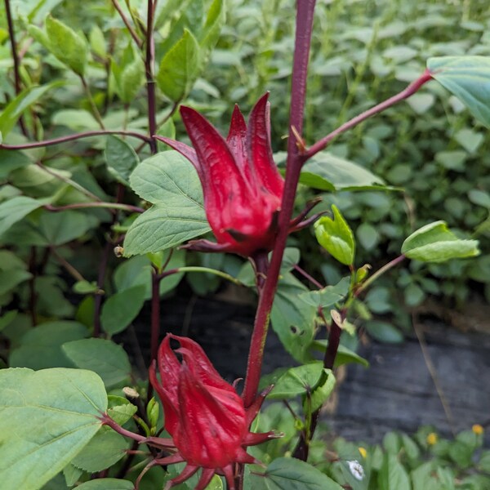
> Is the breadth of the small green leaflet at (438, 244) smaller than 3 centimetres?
yes
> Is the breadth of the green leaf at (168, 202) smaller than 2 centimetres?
no
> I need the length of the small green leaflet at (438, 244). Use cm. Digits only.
2.8
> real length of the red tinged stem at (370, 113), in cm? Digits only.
4.7
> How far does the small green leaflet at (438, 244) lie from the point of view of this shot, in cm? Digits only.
27.1
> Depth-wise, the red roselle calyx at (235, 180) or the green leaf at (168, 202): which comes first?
red roselle calyx
